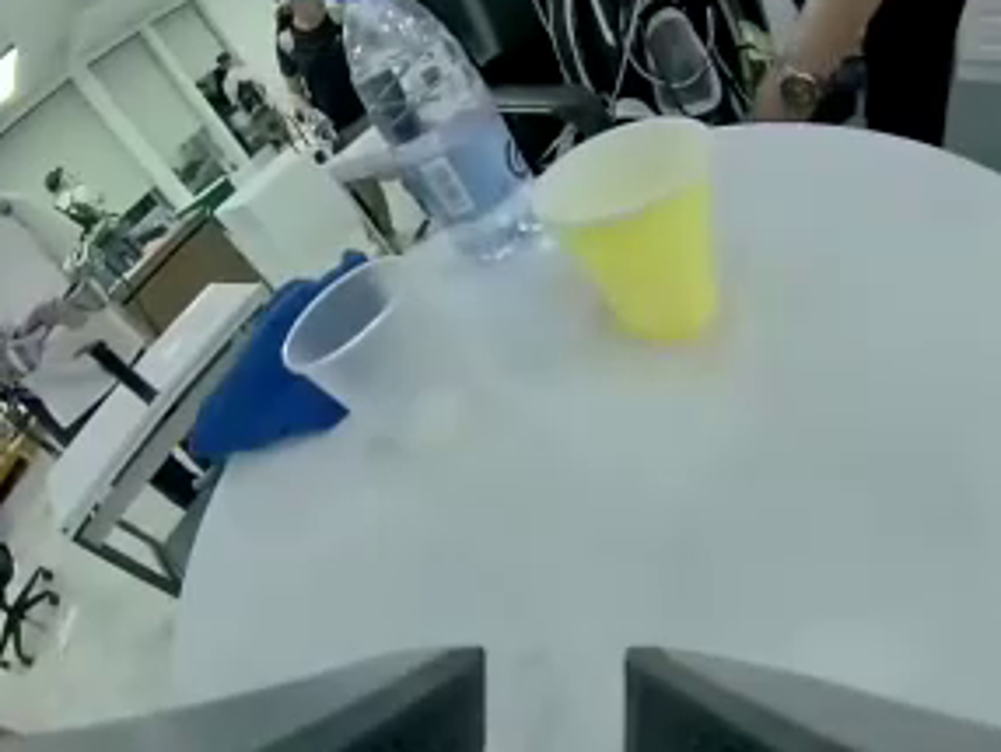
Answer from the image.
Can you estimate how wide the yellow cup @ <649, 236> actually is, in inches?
2.4 inches.
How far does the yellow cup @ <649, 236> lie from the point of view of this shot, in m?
0.183 meters.
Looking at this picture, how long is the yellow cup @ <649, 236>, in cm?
8.9 centimeters.
